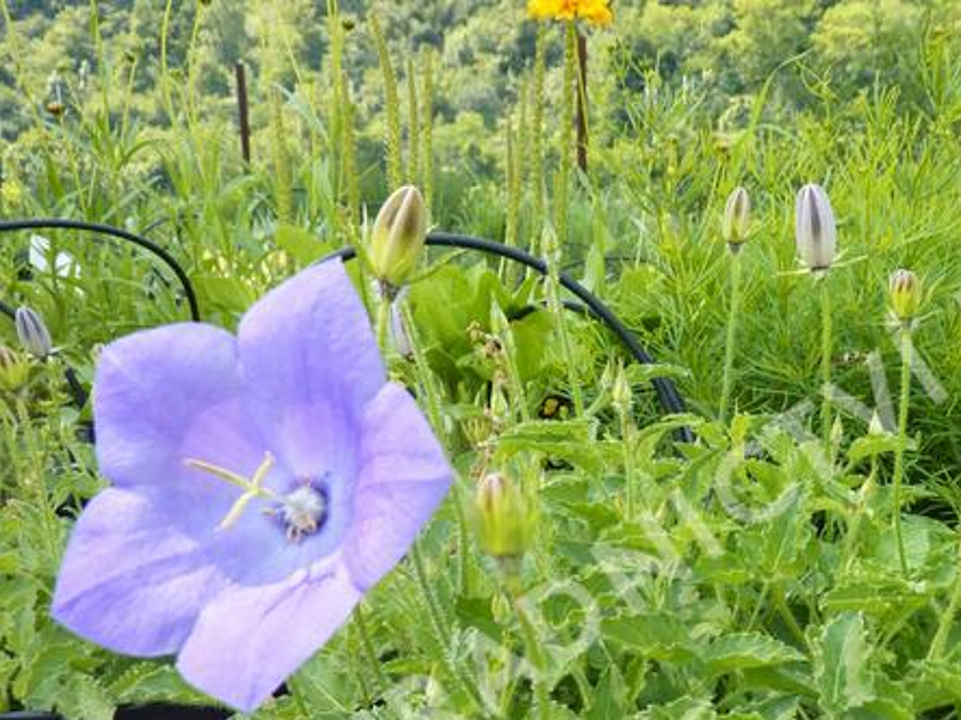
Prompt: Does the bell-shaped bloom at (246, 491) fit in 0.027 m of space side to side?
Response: Nope

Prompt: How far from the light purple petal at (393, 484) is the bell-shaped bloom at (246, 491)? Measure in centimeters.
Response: About 4.8 cm

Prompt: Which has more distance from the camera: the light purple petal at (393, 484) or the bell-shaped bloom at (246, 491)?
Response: The bell-shaped bloom

